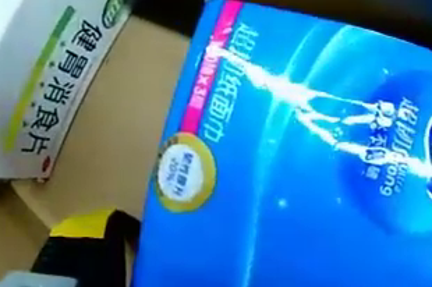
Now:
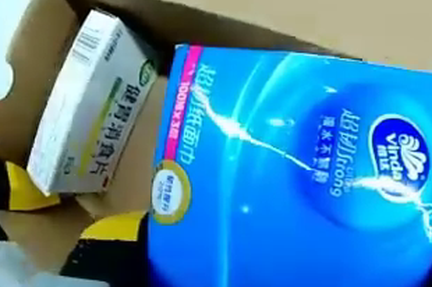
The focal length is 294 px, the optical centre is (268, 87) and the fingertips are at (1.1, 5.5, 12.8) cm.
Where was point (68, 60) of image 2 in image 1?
out of view
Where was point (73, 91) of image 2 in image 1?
out of view
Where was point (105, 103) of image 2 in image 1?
[45, 46]
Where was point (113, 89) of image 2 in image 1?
[60, 25]
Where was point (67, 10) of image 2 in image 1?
out of view
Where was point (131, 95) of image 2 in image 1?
[88, 38]
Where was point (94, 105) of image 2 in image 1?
[27, 46]
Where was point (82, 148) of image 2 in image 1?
[8, 112]
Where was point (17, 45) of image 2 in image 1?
out of view
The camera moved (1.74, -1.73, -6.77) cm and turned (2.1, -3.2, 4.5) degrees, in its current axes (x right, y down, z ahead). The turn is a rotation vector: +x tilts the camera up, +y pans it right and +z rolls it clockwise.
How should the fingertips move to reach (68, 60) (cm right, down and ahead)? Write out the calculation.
Match in image 1: out of view, so can't triangulate
Estimated depth ≈ 15.4 cm
Right of the camera ≈ -12.6 cm
Down from the camera ≈ -1.7 cm
Offset = (right, down, depth) - fingertips = (-12.6, -1.7, 15.4) - (1.1, 5.5, 12.8) = (-13.7, -7.2, 2.6) cm
If I closed now, would that point be between the fingertips? no
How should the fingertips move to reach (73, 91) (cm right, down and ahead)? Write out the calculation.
Match in image 1: out of view, so can't triangulate
Estimated depth ≈ 14.8 cm
Right of the camera ≈ -11.7 cm
Down from the camera ≈ 0.2 cm
Offset = (right, down, depth) - fingertips = (-11.7, 0.2, 14.8) - (1.1, 5.5, 12.8) = (-12.8, -5.3, 2.0) cm
If I closed now, would that point be between the fingertips? no
